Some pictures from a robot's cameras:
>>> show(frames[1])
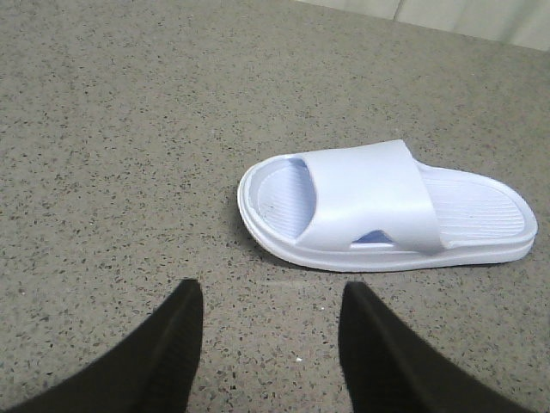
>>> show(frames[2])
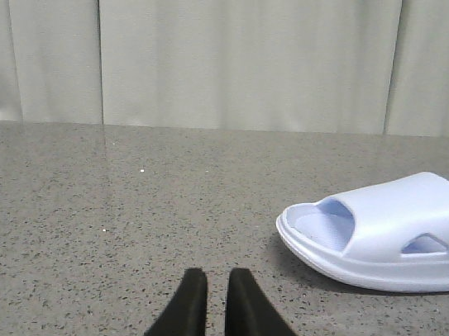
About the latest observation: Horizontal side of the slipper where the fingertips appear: left
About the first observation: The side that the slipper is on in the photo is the right.
